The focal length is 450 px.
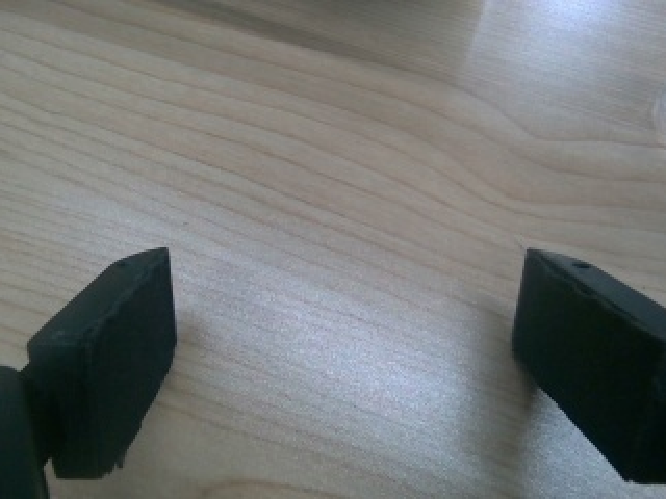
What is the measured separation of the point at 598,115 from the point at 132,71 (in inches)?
5.81

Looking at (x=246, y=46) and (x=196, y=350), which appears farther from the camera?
(x=246, y=46)

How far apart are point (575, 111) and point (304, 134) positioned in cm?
8.4

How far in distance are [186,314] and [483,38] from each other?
134 mm

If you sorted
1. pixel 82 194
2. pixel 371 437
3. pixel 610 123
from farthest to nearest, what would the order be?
pixel 610 123 → pixel 82 194 → pixel 371 437

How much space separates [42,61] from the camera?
0.473ft

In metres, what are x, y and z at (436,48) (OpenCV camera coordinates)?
(0.035, -0.068, 0.155)

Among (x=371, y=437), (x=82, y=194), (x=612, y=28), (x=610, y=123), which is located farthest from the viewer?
(x=612, y=28)

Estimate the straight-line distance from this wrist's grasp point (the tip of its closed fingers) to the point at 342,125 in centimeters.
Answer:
4.9

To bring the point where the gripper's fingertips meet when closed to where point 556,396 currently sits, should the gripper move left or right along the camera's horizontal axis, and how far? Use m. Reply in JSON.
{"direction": "right", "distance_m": 0.037}

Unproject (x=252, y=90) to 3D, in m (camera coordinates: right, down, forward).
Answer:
(-0.026, -0.050, 0.142)

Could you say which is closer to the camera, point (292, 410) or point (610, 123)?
point (292, 410)

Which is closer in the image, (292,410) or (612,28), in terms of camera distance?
(292,410)

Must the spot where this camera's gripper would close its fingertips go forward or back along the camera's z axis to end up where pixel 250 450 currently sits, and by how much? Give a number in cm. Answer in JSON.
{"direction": "back", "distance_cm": 2.1}

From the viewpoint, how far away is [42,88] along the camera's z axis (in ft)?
0.454

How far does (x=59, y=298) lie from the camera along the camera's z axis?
10.5 centimetres

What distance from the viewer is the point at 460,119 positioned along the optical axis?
0.457 ft

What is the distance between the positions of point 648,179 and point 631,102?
0.100 ft

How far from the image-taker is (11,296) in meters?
0.105

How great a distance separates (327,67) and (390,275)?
3.00 inches

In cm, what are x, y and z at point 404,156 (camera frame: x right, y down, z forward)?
(2.0, -2.7, 13.1)

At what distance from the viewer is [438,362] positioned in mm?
103

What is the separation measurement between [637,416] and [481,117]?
0.323 feet

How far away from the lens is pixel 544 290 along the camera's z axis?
0.083 metres

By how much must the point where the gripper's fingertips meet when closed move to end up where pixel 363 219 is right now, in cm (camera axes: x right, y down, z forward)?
(0.6, -1.4, 0.8)

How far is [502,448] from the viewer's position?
0.095 m

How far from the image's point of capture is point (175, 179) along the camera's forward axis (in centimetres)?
12.4
